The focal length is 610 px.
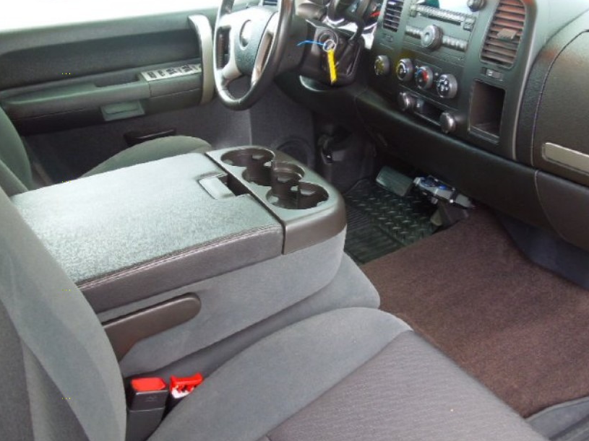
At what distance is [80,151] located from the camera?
1.99 m

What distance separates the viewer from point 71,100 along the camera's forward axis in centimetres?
188

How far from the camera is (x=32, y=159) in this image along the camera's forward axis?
186 centimetres

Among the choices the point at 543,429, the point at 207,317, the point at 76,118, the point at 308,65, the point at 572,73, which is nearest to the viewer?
the point at 207,317

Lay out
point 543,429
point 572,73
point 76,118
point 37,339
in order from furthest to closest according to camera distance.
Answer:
point 76,118
point 543,429
point 572,73
point 37,339

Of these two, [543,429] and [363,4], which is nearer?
[543,429]

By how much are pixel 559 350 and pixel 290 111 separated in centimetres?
120

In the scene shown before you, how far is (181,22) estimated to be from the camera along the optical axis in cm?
202

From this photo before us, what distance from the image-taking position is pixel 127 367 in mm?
869

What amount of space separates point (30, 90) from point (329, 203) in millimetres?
1257

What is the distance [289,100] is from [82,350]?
1.75 meters

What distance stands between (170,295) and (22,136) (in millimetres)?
1243

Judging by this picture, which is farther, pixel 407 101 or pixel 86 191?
pixel 407 101

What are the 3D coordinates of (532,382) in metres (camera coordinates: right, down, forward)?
(0.56, 0.38, 1.45)

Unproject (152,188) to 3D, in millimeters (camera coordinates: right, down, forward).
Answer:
(-237, -54, 1024)

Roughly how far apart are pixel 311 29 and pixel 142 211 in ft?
2.69

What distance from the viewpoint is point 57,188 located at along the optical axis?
41.0 inches

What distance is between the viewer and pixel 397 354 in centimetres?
89

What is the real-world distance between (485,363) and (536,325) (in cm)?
21

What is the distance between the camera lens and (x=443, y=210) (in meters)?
2.00

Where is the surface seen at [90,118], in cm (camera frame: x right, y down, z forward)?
(-65, -33, 194)

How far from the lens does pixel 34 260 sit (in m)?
0.54

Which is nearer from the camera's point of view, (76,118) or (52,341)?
(52,341)
